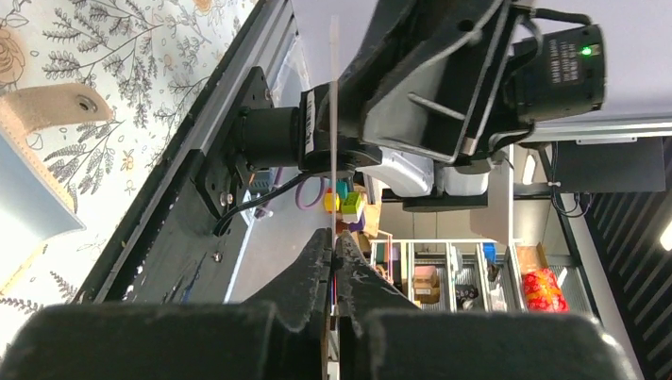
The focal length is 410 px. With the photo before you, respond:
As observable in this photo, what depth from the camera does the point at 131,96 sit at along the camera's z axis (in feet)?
0.902

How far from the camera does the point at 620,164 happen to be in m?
0.841

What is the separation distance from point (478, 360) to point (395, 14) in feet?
0.628

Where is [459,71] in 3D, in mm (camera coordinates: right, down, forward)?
(59, -57, 193)

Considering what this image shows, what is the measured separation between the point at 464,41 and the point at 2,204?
210 mm

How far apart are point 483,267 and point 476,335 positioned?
14.771ft

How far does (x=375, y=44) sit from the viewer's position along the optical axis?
0.183m

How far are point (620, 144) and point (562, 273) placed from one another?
383.5 cm

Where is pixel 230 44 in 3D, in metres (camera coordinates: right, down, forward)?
(-0.111, -0.153, 0.426)

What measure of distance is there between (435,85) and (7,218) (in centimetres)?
19.9

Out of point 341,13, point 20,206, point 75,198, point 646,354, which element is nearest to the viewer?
point 20,206

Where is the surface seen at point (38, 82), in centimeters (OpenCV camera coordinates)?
(-15.3, -5.5, 20.7)

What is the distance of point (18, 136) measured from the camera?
19.3 centimetres

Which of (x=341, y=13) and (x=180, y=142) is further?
(x=341, y=13)

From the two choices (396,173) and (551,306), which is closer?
(396,173)

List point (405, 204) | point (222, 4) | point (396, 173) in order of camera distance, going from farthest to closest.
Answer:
1. point (405, 204)
2. point (396, 173)
3. point (222, 4)

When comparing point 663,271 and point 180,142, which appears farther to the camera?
point 663,271

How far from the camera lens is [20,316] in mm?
194

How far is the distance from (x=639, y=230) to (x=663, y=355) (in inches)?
38.48

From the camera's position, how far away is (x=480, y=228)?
1126mm

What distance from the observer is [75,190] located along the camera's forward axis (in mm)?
228

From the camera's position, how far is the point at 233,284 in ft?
1.332

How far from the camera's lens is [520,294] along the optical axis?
12.515ft
